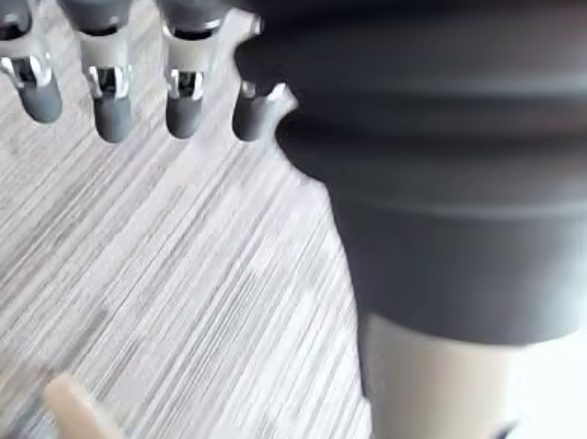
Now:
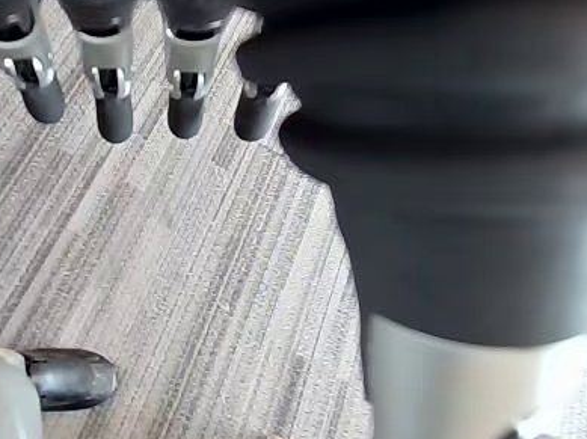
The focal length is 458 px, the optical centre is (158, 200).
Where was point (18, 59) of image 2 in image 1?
on the gripper
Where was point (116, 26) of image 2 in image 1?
on the gripper
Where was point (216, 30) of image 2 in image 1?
on the gripper
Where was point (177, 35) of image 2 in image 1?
on the gripper
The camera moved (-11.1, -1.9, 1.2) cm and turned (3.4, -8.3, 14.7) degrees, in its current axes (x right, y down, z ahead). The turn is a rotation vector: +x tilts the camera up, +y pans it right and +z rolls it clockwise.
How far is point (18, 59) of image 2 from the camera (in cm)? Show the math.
Same point in image 1: it moves with the camera, so can't triangulate
Depth by eye ≈ 13.2 cm
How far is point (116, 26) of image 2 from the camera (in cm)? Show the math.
Same point in image 1: it moves with the camera, so can't triangulate
Depth by eye ≈ 12.9 cm
